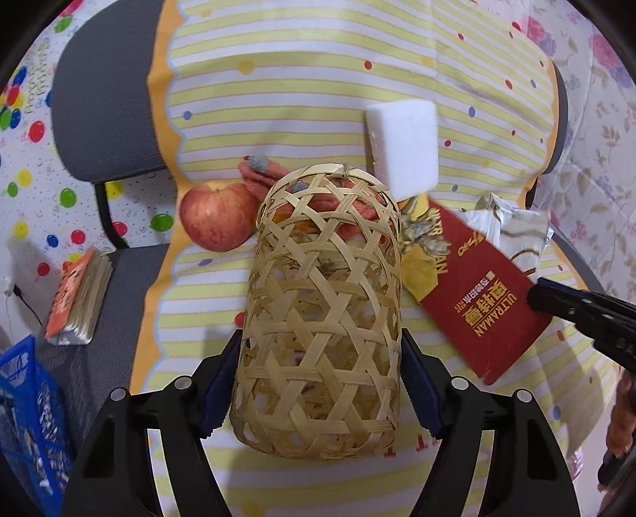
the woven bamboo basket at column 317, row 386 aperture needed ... 62 millimeters.
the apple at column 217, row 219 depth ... 201 millimeters.
